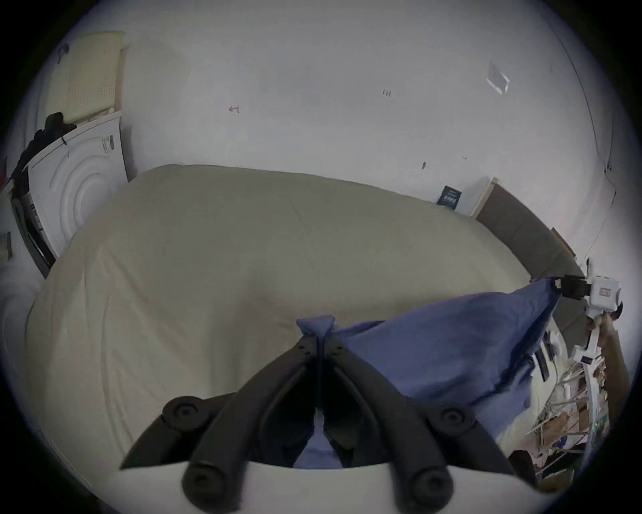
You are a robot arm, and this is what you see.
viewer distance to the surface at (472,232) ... 0.799 m
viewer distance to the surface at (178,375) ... 0.181 m
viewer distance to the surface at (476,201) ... 1.039 m
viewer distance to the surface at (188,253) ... 0.335 m
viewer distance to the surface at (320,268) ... 0.392 m
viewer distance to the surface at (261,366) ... 0.230 m
